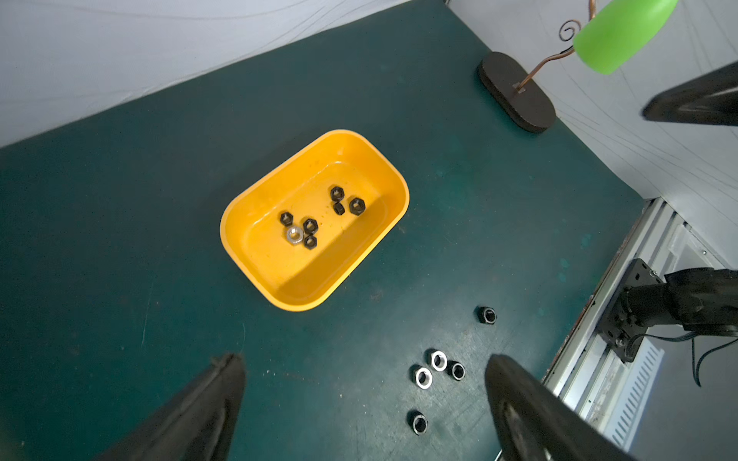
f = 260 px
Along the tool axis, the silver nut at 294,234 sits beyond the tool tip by 27 cm.
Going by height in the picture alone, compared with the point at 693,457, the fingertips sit higher.
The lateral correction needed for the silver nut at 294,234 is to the left.
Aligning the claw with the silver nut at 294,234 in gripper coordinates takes 10 cm to the left and 10 cm down.
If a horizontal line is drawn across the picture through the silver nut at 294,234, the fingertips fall below it.
